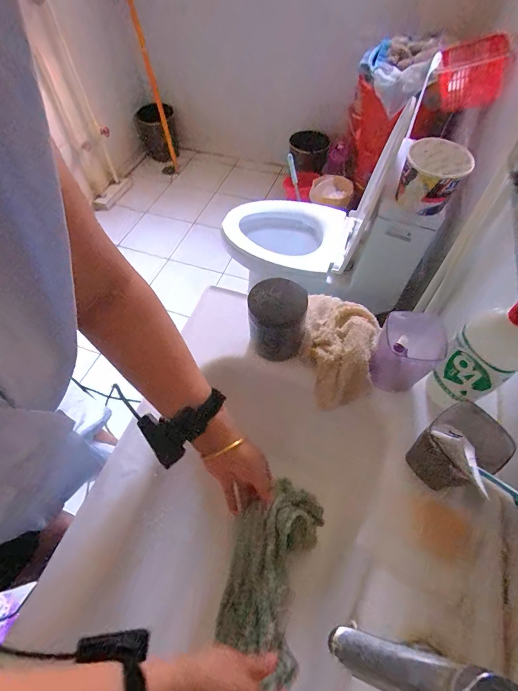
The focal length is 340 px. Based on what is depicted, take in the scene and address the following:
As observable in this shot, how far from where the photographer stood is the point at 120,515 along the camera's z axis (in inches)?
17.39

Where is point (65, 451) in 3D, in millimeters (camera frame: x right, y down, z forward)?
(-206, 113, 365)

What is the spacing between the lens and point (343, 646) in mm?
271

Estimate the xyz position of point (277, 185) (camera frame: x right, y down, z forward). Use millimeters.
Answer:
(107, -932, 1993)

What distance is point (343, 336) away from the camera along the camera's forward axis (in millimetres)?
506

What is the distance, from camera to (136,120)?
7.133ft

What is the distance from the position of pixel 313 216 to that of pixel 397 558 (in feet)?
3.80

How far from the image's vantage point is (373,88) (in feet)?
4.56

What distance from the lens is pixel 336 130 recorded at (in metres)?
1.80

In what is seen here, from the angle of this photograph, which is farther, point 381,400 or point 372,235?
point 372,235

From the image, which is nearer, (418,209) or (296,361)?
(296,361)

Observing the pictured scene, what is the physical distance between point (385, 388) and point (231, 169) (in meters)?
2.18

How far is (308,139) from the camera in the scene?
2.04 m

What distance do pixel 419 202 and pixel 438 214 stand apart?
2.39 inches

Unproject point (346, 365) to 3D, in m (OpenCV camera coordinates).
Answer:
(0.125, 0.029, 0.486)

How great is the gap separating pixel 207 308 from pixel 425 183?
0.56m

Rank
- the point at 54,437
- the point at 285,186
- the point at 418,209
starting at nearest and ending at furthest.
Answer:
the point at 54,437, the point at 418,209, the point at 285,186

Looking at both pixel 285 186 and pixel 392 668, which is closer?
pixel 392 668

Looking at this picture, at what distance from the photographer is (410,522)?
1.513 ft

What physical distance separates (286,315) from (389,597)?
401mm

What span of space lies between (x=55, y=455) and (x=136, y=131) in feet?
7.91

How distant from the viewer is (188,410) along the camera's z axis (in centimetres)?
39.5

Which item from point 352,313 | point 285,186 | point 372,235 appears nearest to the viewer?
point 352,313
